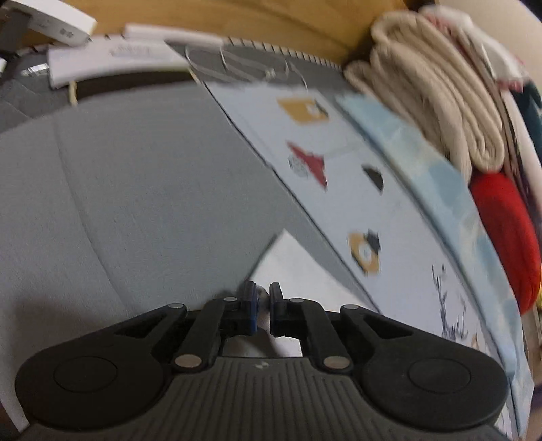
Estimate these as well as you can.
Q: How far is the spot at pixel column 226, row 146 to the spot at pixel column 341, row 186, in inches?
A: 6.7
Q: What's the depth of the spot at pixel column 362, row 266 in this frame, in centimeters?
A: 27.6
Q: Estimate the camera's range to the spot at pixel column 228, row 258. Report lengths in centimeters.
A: 19.5
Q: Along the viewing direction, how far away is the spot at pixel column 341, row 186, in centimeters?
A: 33.6
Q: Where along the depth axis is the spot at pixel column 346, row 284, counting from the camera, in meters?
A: 0.248
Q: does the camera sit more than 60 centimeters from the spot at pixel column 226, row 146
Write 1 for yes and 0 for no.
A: 0
